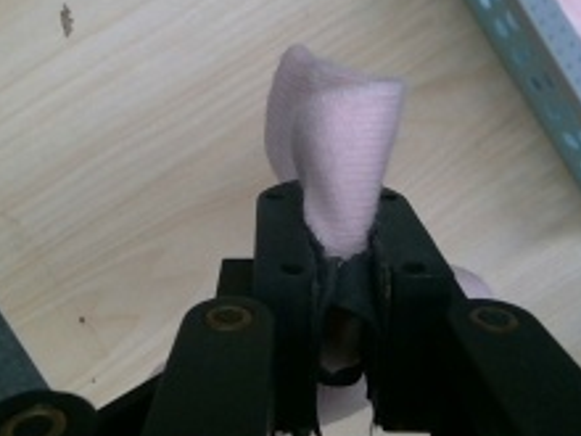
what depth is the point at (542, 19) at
198 mm.
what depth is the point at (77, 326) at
294 mm.
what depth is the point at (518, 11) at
204 mm.
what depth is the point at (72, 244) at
290 mm.
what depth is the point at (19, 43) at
282 mm.
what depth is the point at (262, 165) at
286 mm.
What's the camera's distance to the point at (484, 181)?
285 mm.
